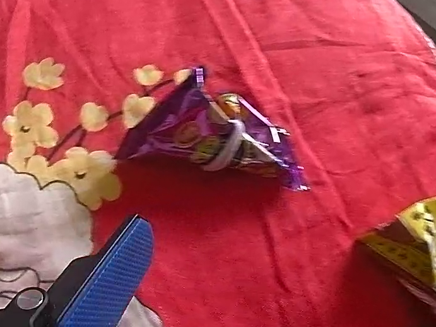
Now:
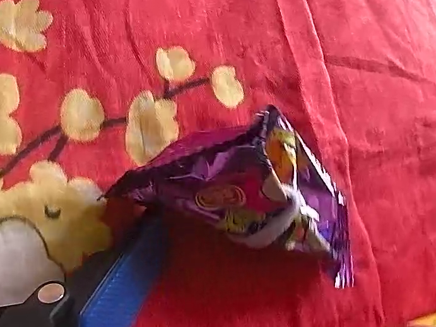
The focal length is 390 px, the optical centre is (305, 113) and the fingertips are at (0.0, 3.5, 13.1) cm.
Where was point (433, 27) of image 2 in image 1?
[361, 3]
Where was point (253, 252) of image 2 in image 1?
[222, 175]
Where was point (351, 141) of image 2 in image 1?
[291, 98]
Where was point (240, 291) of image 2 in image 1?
[218, 208]
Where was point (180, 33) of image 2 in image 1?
[149, 57]
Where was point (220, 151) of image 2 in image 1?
[179, 104]
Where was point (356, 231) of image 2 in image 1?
[308, 160]
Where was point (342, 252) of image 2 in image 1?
[292, 167]
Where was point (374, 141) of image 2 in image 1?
[311, 95]
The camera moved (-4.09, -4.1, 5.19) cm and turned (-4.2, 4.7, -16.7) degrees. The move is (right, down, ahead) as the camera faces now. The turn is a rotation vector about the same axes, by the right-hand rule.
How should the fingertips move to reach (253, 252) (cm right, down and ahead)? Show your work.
Same point in image 1: (222, 175)
Lens distortion: small
Corrected for the turn = (222, 175) rotated by (4.2, -4.7, 16.7) degrees = (178, 116)
Disparity in y = 116 - 252 = -136 px
Pixels from centre = 116 - 113 = 3 px
Depth = (focal length * move down - pixels from centre * move ahead) / disparity = (390 * (-4.1) - 3 * 5.19) / (-136) = (-1599 - 15.57) / (-136) = -1614.57 / (-136) = 11.9 cm
Right of the camera ~ -1.7 cm
Down from the camera ~ 4.5 cm
From the fingertips = (right, down, depth) - fingertips = (-1.7, 4.5, 11.9) - (0.0, 3.5, 13.1) = (-1.7, 1.0, -1.2) cm
Would closing now pinch that exact spot? yes
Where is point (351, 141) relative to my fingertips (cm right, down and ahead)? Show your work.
Same point in image 1: (291, 98)
Lens distortion: small
Corrected for the turn = (291, 98) rotated by (4.2, -4.7, 16.7) degrees = (268, 61)
Disparity in x = 268 - 351 = -83 px
Pixels from centre = 268 - 305 = -37 px
Depth = (focal length * move right - pixels from centre * move ahead) / disparity = (390 * (-4.09) - (-37) * 5.19) / (-83) = (-1595.1 - (-192.03)) / (-83) = -1403.07 / (-83) = 16.9 cm
Right of the camera = (x - centre x) * depth / focal length = (351 - 305) * 16.9 / 390 = 2.0 cm
Down from the camera = (y - centre y) * depth / focal length = (141 - 113) * 16.9 / 390 = 1.2 cm
From the fingertips = (right, down, depth) - fingertips = (2.0, 1.2, 16.9) - (0.0, 3.5, 13.1) = (2.0, -2.3, 3.8) cm
Would closing now pinch that exact spot? no
